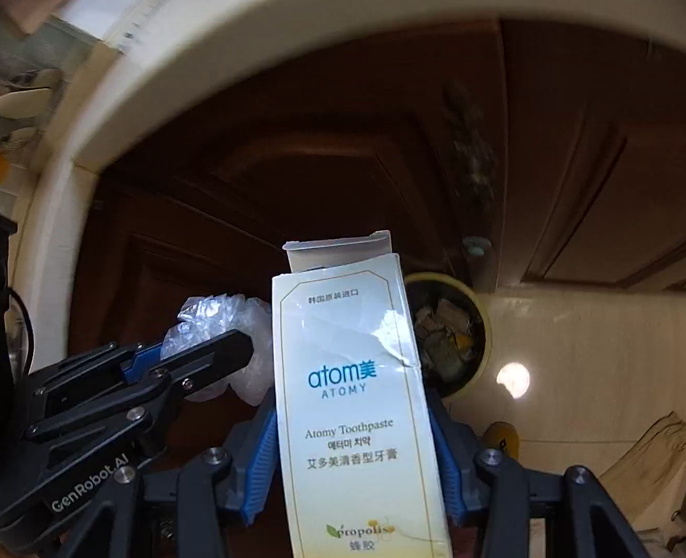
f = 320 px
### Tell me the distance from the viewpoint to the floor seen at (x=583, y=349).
590 millimeters

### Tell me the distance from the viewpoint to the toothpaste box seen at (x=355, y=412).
95 millimeters

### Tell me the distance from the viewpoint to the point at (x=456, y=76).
131 millimeters

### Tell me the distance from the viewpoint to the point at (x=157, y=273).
335 millimeters

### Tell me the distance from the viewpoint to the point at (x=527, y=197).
259 millimeters

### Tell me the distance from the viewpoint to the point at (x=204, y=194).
338 millimeters

